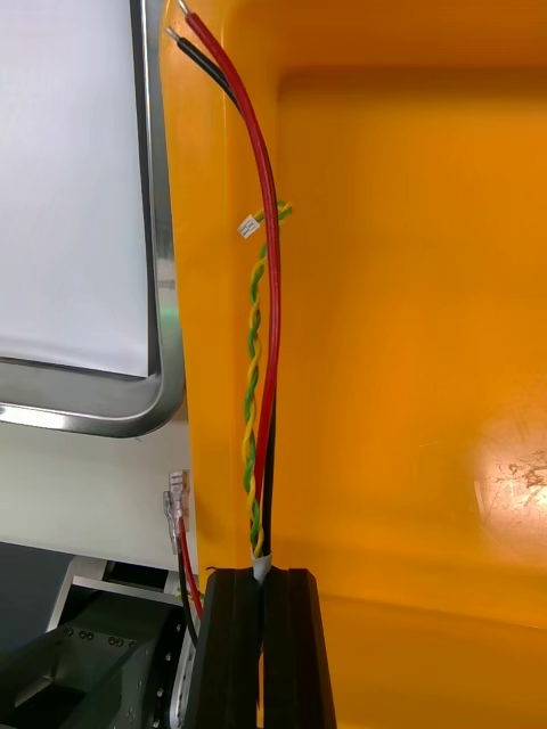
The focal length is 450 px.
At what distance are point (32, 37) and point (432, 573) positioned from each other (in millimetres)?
308

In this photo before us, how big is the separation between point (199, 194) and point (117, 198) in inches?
3.30

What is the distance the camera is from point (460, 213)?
0.169 metres

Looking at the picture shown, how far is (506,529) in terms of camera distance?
22.6 cm

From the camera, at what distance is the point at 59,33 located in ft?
0.535

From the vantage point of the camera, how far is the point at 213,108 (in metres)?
0.109

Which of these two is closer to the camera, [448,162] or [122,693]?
[448,162]

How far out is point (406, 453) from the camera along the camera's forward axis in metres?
0.217

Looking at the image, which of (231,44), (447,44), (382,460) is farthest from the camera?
(382,460)

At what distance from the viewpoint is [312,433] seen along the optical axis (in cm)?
22.1

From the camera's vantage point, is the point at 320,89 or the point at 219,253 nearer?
the point at 219,253

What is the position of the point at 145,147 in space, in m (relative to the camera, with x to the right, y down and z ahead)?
(-0.046, -0.085, 0.175)

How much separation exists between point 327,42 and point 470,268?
0.316ft

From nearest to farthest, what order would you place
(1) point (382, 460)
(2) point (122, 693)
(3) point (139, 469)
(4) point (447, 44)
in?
(4) point (447, 44) → (1) point (382, 460) → (3) point (139, 469) → (2) point (122, 693)

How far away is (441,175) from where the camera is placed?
165 millimetres

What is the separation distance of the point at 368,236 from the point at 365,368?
0.190ft

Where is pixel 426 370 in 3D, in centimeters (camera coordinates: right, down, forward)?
(7.2, 0.3, 19.8)

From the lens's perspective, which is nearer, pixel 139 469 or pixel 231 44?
pixel 231 44

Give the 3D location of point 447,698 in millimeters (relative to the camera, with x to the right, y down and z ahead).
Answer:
(94, 171, 227)

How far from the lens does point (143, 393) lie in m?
0.206

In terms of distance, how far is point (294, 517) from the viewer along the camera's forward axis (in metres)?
0.245

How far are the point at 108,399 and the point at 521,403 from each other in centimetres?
18.6

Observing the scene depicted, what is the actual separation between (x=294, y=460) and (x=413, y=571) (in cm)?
9.6
